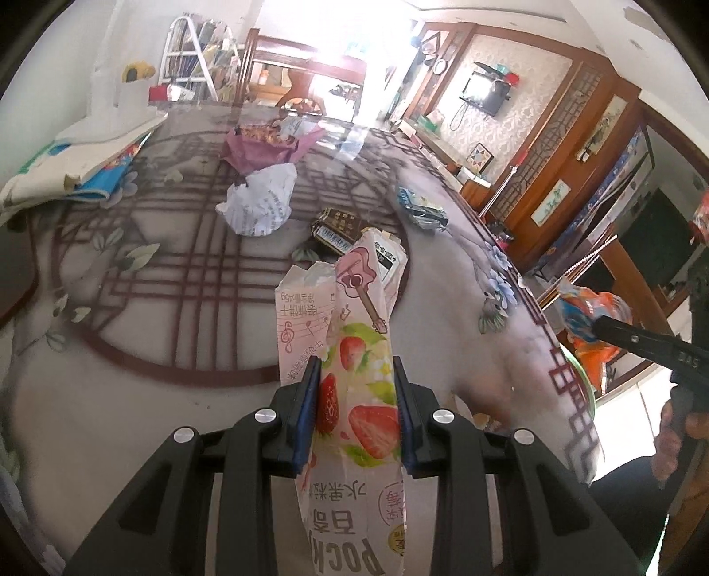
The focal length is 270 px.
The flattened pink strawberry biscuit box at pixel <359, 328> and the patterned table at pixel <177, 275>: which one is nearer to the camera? It looks like the flattened pink strawberry biscuit box is nearer.
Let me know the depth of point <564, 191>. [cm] I'd estimate 165.5 centimetres.
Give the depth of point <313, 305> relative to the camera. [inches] Roughly 5.0 inches from the viewpoint.
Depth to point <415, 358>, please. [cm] Roughly 21.8 centimetres from the viewpoint.
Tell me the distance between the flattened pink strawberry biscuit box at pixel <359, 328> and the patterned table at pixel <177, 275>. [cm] approx 16.7 centimetres
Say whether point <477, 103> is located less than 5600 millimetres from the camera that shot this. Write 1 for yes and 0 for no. 1
